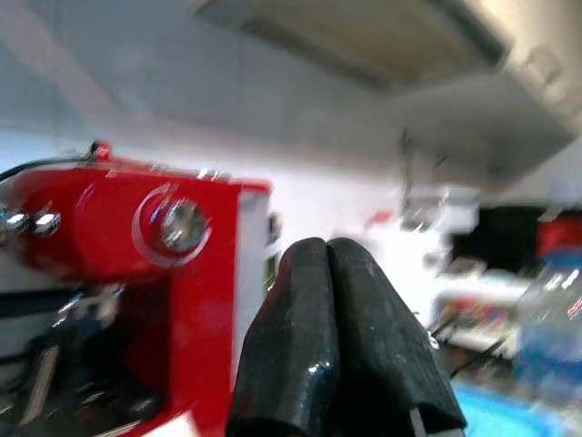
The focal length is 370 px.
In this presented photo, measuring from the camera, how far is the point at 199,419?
363mm

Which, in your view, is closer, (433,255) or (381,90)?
(433,255)

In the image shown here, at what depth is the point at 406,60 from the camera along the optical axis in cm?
78.8

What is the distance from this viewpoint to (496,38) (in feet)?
2.31

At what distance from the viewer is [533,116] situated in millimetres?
1058

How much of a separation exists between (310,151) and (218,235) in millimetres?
456

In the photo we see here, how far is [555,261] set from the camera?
1.067 ft

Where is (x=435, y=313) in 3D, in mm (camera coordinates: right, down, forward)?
(248, 168, 647)

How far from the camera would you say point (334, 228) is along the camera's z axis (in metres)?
0.82

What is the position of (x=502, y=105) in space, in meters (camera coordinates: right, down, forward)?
(0.559, -0.302, 0.986)

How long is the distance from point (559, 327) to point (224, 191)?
32.2cm

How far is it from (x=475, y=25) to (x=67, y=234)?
0.68 meters

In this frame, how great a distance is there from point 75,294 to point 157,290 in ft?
0.25

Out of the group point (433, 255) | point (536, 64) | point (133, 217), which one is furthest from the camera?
point (536, 64)

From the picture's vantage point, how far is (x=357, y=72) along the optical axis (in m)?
0.84

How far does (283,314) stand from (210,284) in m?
0.32

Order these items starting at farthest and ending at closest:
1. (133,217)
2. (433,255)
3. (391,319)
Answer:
(433,255), (133,217), (391,319)

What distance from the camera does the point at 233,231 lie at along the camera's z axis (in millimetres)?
382

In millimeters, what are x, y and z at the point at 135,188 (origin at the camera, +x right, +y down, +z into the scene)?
(-131, -25, 307)

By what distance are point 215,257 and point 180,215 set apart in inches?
2.35

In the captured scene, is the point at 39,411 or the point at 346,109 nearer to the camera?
the point at 39,411

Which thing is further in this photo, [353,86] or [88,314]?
[353,86]

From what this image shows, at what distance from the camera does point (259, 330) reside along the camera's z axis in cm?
6.3
